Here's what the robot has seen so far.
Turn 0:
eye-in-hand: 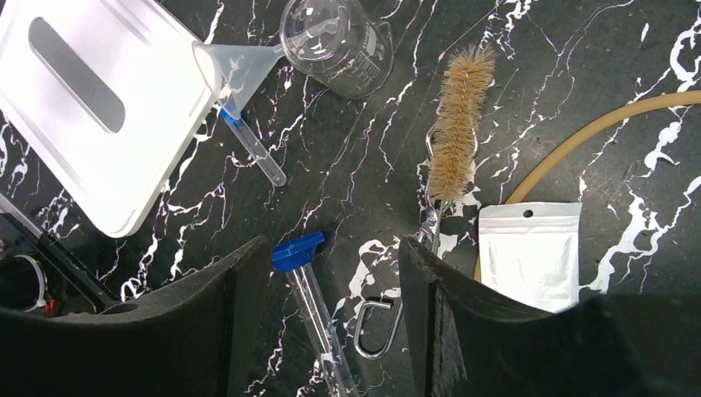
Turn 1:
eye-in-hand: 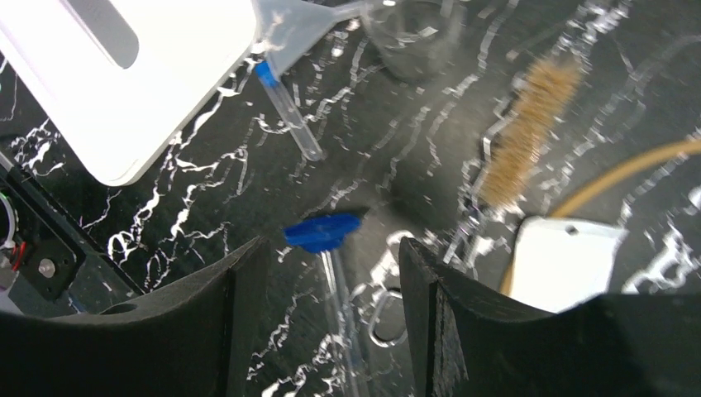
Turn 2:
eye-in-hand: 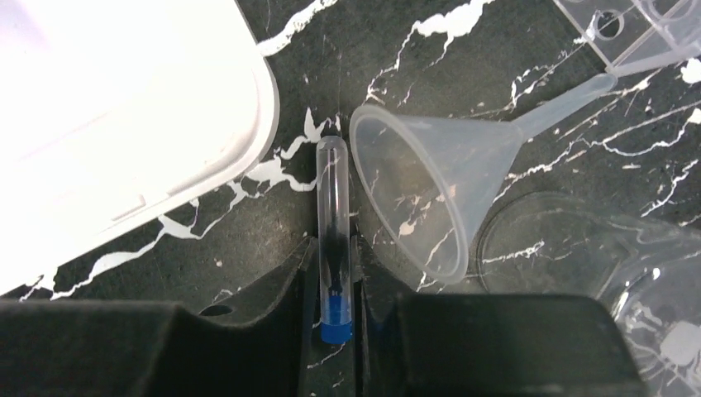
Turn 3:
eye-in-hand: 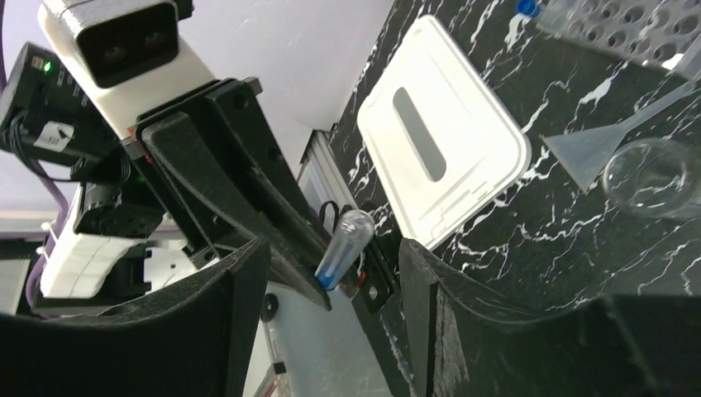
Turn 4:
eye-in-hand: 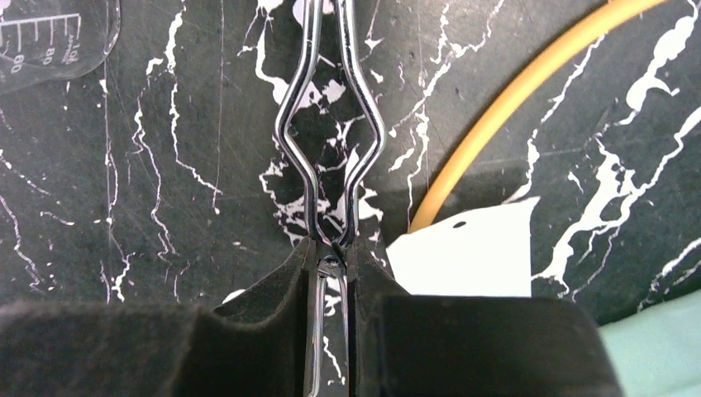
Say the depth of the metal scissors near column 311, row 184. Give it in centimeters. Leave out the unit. 13.9
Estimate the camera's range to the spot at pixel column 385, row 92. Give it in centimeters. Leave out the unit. 12.3
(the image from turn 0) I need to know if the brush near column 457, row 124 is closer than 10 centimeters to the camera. No
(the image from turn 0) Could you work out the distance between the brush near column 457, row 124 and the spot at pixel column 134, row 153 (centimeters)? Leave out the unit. 29.7
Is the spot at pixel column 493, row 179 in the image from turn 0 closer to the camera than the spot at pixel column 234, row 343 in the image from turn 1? No
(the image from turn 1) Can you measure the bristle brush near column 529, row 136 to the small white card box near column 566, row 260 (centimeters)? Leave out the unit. 8.9
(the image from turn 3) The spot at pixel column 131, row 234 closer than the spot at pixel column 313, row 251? No
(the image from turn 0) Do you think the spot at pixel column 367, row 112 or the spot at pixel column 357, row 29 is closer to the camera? spot at pixel column 357, row 29
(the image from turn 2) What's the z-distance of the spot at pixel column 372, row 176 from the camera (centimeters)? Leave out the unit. 14.8
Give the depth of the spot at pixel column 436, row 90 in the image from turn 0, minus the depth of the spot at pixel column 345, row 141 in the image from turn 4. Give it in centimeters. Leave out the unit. 11.8
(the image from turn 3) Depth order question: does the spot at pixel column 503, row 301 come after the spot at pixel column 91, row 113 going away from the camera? No
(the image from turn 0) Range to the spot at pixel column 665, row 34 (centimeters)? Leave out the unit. 20.3
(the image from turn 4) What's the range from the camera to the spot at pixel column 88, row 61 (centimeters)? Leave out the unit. 11.1
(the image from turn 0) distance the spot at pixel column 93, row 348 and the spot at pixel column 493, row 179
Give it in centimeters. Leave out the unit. 23.5
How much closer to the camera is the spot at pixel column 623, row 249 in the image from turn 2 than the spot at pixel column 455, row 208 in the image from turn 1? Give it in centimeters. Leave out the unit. 10.2
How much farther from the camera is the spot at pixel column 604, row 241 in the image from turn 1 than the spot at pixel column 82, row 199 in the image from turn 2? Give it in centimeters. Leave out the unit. 9.0
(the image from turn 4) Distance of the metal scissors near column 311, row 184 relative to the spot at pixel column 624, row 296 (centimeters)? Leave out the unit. 16.1
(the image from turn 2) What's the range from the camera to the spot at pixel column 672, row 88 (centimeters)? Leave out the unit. 14.3
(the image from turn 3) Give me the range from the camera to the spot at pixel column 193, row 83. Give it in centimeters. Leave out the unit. 19.1
